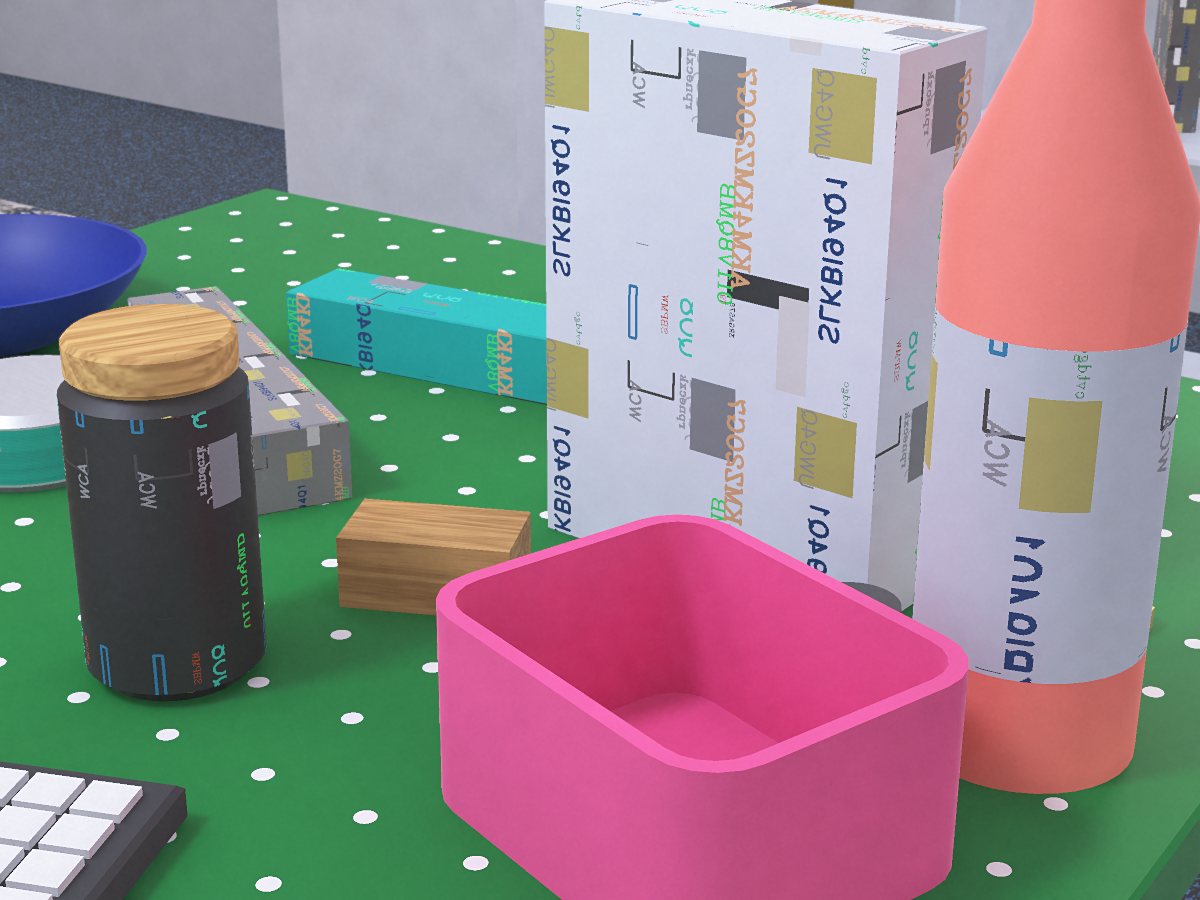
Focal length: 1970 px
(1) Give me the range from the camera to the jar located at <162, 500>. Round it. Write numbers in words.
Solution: Sixty-five centimetres.
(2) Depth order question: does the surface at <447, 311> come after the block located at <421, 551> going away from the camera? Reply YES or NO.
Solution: YES.
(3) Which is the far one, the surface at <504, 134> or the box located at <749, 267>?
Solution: The surface at <504, 134>.
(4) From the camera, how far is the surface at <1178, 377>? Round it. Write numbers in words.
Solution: Sixty centimetres.
